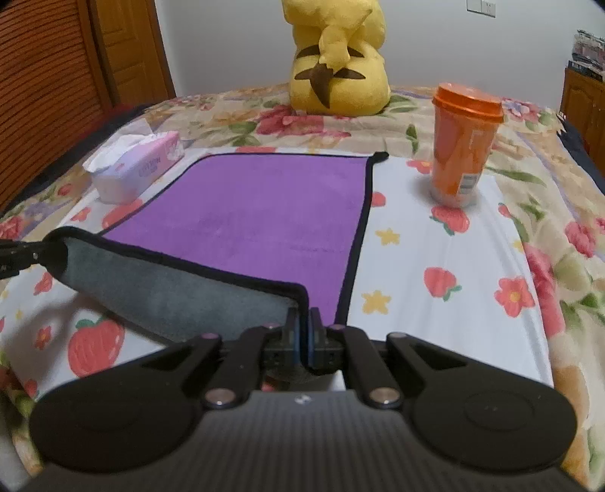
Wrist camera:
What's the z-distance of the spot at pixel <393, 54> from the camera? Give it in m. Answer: 1.201
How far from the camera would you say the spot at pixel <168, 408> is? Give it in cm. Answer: 4.8
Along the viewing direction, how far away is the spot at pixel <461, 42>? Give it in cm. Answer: 101.1
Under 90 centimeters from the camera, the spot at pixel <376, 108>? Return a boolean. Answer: True
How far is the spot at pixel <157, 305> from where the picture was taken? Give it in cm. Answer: 18.2
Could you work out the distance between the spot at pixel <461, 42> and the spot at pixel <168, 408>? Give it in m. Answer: 1.728
